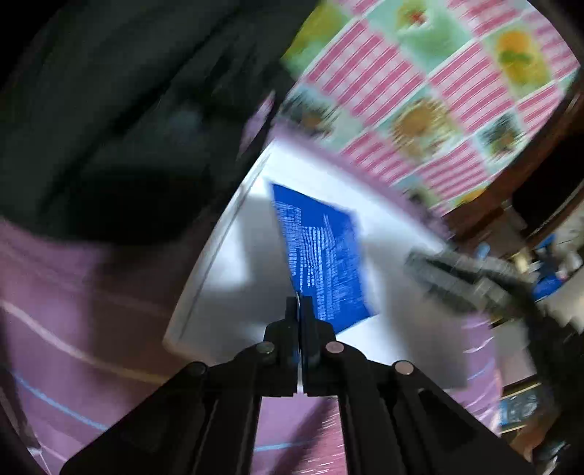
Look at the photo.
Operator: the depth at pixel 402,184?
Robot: 14.9 in from the camera.
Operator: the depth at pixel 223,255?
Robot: 5.9 in from the camera.
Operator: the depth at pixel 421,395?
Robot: 2.0 in from the camera.
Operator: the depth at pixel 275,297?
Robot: 5.9 in from the camera.
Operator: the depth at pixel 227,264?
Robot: 5.8 in from the camera.
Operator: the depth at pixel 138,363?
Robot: 3.5 in from the camera.
